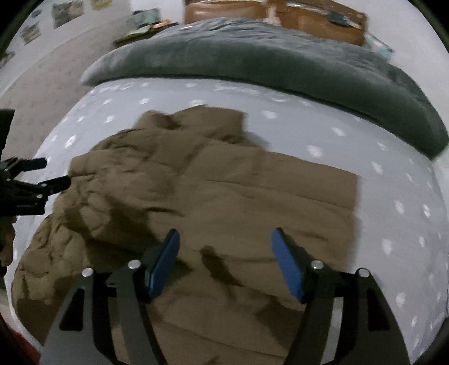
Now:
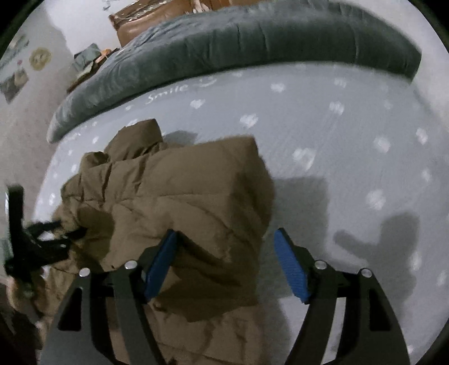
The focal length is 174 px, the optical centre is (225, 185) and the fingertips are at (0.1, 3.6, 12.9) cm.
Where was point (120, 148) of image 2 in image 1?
[207, 124]
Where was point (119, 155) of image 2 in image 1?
[205, 131]
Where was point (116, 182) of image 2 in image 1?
[214, 159]
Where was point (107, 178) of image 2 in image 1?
[197, 150]
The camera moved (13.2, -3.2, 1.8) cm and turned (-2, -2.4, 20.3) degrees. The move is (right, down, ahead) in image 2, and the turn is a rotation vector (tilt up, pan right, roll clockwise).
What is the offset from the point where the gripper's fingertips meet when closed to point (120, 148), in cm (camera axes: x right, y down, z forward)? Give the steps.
In image 1: (207, 124)
Lens distortion: too large to triangulate
Depth: about 26.9 cm
Right of the camera: about -19.1 cm
Down from the camera: about -6.7 cm
Offset = (right, down, depth) - fingertips = (-19.1, -6.7, 26.9) - (0.1, 3.6, 12.9) = (-19.2, -10.3, 14.0) cm
Is that point where the fingertips would close? no
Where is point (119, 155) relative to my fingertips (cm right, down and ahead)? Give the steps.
In image 1: (205, 131)
Lens distortion: too large to triangulate
Depth: about 26.7 cm
Right of the camera: about -19.1 cm
Down from the camera: about -5.4 cm
Offset = (right, down, depth) - fingertips = (-19.1, -5.4, 26.7) - (0.1, 3.6, 12.9) = (-19.2, -9.0, 13.8) cm
Is that point where the fingertips would close? no
